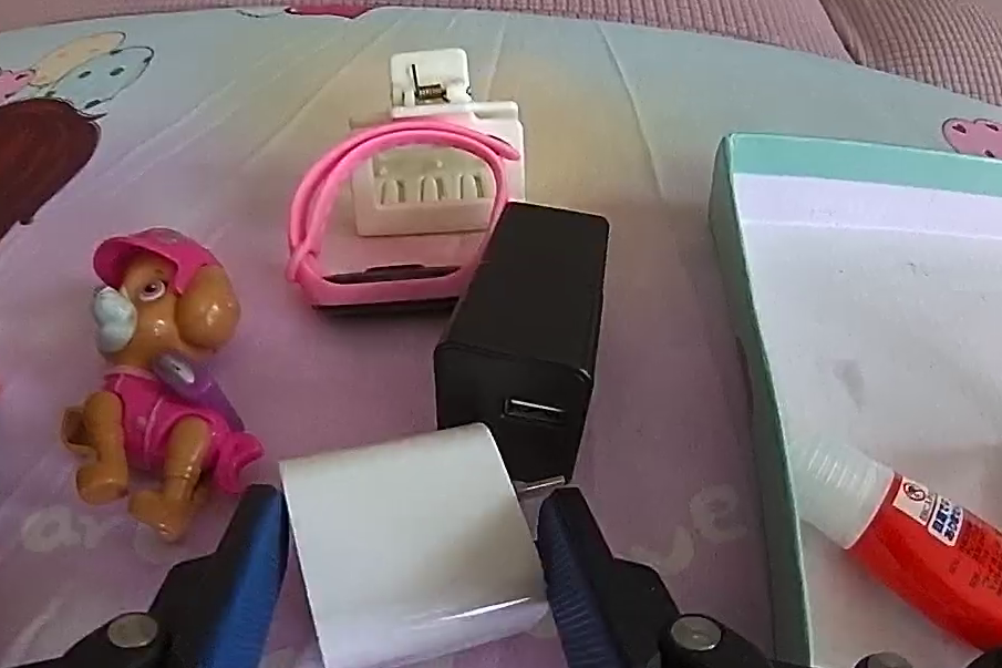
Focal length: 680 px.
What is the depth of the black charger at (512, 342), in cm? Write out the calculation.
Real size ≈ 2.9 cm
Opposite edges: (443, 331), (596, 357)
Size in pixels = √((596 − 443)² + (357 − 331)²) = 155 px
Distance = focal length × real size ÷ size in pixels = 680 × 2.9 ÷ 155 = 12.7 cm
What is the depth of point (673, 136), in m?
0.221
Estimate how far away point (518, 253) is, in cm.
14.5
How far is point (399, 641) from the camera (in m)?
0.105
